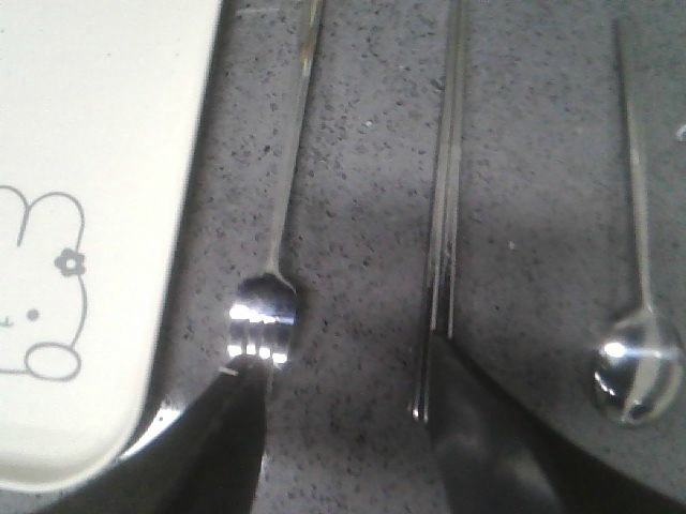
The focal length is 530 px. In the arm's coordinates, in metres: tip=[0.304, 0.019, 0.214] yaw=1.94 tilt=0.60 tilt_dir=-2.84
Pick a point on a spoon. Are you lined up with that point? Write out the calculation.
Spoon: pixel (639, 358)
Where the gripper would land, going straight down: (341, 382)
Error right in the picture ≈ 0.125 m
Error up in the picture ≈ 0.007 m
Picture right, in the arm's axes = (cos(yaw), sin(yaw)) = (cos(1.94), sin(1.94)) = (-0.361, 0.933)
Picture up, in the arm's axes = (-sin(yaw), cos(yaw)) = (-0.933, -0.361)
Move = error right × picture right + error up × picture up = 0.125 × (-0.361, 0.933) + 0.007 × (-0.933, -0.361) = (-0.052, 0.114) m
Goal = tip + move = (0.304, 0.019) + (-0.052, 0.114) = (0.252, 0.133) m
Distance to move = √((-0.052)² + 0.114²) = 0.125 m
Lined up (within 0.02 m)? 0.125 ≥ 0.02, so no
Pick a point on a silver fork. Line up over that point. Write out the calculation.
Silver fork: pixel (263, 310)
Where the gripper would land, going straight down: (341, 382)
Error right in the picture ≈ -0.031 m
Error up in the picture ≈ 0.028 m
Picture right, in the arm's axes = (cos(yaw), sin(yaw)) = (cos(1.94), sin(1.94)) = (-0.361, 0.933)
Picture up, in the arm's axes = (-sin(yaw), cos(yaw)) = (-0.933, -0.361)
Move = error right × picture right + error up × picture up = -0.031 × (-0.361, 0.933) + 0.028 × (-0.933, -0.361) = (-0.015, -0.039) m
Goal = tip + move = (0.304, 0.019) + (-0.015, -0.039) = (0.289, -0.020) m
Distance to move = √((-0.015)² + (-0.039)²) = 0.042 m
Lined up already (within 0.02 m)? 0.042 ≥ 0.02, so no
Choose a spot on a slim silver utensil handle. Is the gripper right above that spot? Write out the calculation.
Slim silver utensil handle: pixel (303, 63)
Where the gripper would land, going straight down: (341, 382)
Error right in the picture ≈ -0.014 m
Error up in the picture ≈ 0.138 m
Picture right, in the arm's axes = (cos(yaw), sin(yaw)) = (cos(1.94), sin(1.94)) = (-0.361, 0.933)
Picture up, in the arm's axes = (-sin(yaw), cos(yaw)) = (-0.933, -0.361)
Move = error right × picture right + error up × picture up = -0.014 × (-0.361, 0.933) + 0.138 × (-0.933, -0.361) = (-0.124, -0.063) m
Goal = tip + move = (0.304, 0.019) + (-0.124, -0.063) = (0.180, -0.044) m
Distance to move = √((-0.124)² + (-0.063)²) = 0.139 m
Lined up (within 0.02 m)? 0.139 ≥ 0.02, so no
